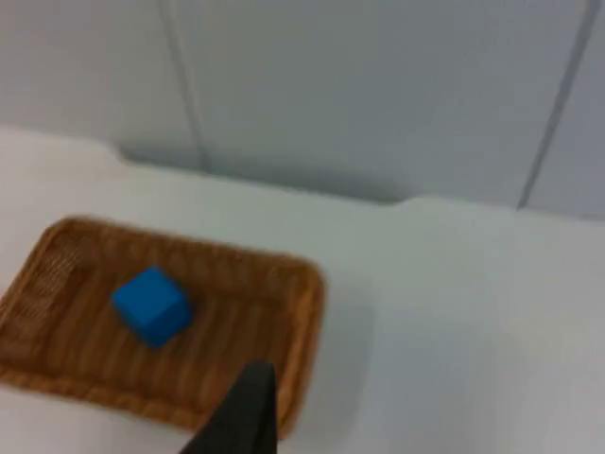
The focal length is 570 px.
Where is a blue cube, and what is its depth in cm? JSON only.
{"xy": [151, 305], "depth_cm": 54.1}
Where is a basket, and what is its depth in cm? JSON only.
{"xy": [307, 312], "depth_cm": 53.8}
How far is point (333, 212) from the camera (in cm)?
70.7
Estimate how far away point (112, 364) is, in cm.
56.3
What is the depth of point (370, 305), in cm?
61.5
